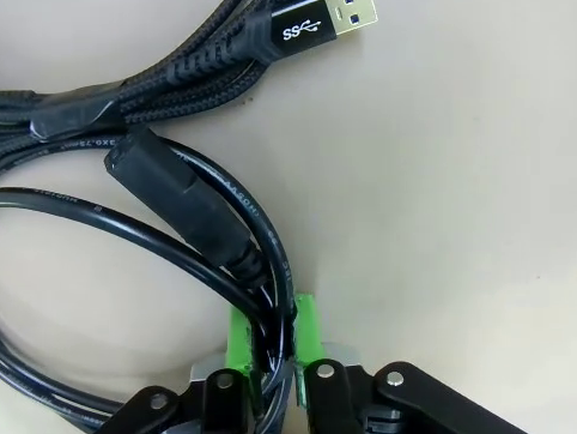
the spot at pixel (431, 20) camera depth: 5in.
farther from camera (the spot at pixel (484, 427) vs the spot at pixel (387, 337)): The spot at pixel (387, 337).
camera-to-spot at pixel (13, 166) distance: 5in.
